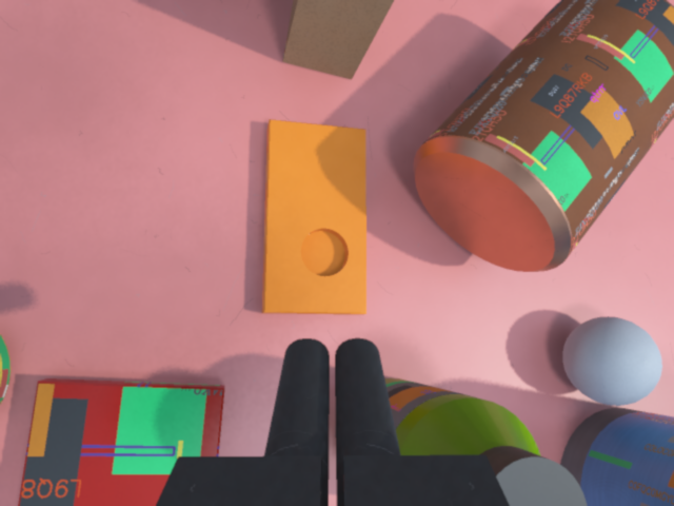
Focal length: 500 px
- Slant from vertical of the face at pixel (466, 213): 0°
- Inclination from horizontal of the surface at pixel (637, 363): 10°
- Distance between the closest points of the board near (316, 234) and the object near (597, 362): 3.8 inches
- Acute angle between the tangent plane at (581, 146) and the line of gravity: 86°
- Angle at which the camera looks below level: 74°
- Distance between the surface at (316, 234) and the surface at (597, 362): 5.3 inches
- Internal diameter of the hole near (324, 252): 0.8 inches
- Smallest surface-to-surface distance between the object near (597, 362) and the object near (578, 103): 1.5 inches
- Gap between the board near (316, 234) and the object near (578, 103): 0.8 inches
